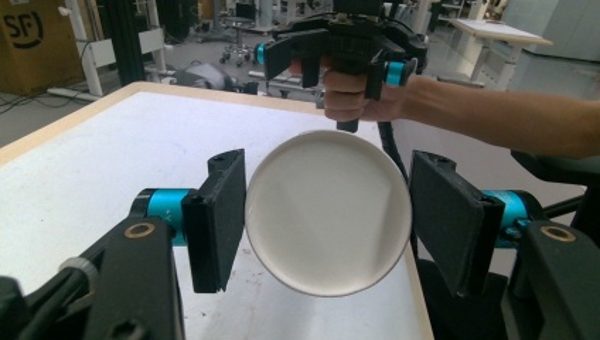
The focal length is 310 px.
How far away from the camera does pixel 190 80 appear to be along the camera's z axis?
201.8cm

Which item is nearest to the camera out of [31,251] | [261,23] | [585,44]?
[31,251]

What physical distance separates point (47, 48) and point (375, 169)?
2.79 meters

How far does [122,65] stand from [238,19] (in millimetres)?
3031

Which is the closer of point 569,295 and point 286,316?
point 569,295

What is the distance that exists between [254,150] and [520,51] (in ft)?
10.74

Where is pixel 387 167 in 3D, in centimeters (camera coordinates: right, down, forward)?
(2.8, -0.1, 9.8)

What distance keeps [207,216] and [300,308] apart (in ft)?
0.74

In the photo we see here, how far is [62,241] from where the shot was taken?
0.30 m

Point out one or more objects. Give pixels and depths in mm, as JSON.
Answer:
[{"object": "cup", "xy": [327, 211], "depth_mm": 96}]

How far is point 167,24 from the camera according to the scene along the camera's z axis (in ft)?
11.63

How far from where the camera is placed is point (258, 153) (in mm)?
478

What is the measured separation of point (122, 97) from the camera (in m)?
0.65

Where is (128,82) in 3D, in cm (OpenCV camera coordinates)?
(-75.6, -38.2, 133.9)

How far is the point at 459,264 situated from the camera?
0.07m

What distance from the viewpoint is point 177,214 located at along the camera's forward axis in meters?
0.07

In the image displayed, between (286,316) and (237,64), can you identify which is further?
(237,64)

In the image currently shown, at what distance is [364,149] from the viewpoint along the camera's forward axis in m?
0.10
